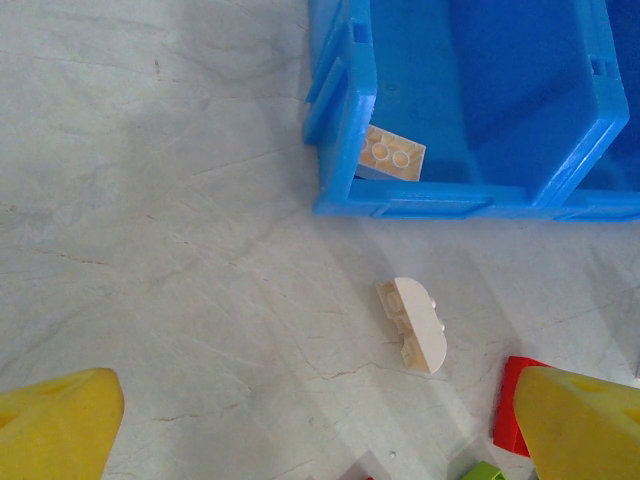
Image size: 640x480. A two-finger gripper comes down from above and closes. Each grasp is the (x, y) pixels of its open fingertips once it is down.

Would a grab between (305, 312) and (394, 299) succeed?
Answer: No

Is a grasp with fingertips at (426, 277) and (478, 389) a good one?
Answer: No

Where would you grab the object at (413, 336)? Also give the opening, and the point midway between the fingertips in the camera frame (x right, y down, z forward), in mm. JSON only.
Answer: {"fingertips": [[378, 263], [431, 380]], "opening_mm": 88, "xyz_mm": [62, 55, 271]}

